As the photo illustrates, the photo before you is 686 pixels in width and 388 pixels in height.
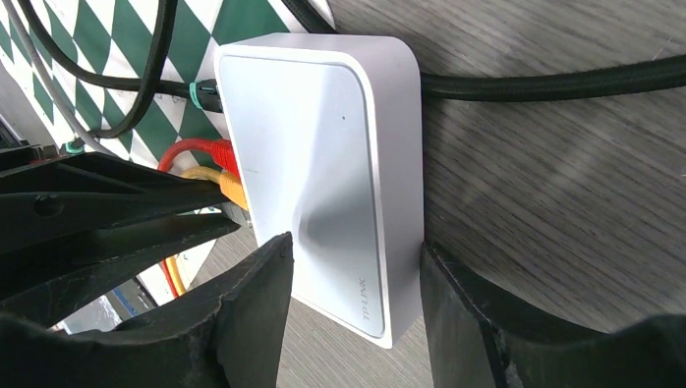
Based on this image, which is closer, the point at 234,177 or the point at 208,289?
the point at 208,289

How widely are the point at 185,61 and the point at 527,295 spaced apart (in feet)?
0.608

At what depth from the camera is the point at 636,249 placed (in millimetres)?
104

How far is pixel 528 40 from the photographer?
10.4 centimetres

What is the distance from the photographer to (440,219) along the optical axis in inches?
5.62

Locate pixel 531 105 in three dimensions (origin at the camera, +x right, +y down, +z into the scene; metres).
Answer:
(0.050, -0.023, 0.110)

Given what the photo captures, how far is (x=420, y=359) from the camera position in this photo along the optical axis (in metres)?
0.177

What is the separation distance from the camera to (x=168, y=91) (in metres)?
0.212

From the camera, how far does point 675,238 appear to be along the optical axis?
97 mm

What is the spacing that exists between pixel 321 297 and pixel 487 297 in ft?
0.285

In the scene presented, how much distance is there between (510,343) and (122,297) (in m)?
0.490

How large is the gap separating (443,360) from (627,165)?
6.5 cm

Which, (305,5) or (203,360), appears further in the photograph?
(305,5)

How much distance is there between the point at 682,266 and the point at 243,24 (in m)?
0.167

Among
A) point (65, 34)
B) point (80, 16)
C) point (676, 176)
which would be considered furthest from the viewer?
point (65, 34)

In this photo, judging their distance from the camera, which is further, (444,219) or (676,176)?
(444,219)

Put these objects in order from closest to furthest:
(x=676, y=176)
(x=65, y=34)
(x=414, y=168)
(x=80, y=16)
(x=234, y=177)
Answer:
(x=676, y=176)
(x=414, y=168)
(x=234, y=177)
(x=80, y=16)
(x=65, y=34)

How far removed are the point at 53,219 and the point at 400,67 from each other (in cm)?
14.3

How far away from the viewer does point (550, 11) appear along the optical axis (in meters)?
0.098

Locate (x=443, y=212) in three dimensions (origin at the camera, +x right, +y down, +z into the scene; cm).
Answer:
(3.4, 0.6, 14.1)

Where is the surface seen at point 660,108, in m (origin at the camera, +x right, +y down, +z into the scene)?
(0.070, -0.019, 0.090)

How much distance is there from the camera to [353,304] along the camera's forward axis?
15.3 cm

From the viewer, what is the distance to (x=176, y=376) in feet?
0.192
